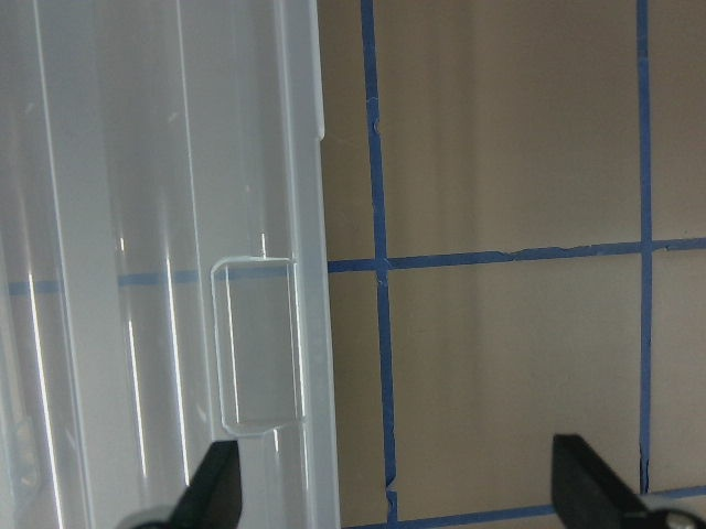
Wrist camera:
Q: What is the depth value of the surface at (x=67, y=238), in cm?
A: 40.8 cm
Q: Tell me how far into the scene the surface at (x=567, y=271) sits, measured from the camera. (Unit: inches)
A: 17.8 in
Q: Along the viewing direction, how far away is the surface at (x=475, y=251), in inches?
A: 17.4 in
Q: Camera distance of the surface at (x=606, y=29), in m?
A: 0.430 m
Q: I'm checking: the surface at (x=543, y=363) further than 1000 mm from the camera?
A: no
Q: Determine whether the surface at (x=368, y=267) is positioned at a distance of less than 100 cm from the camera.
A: yes
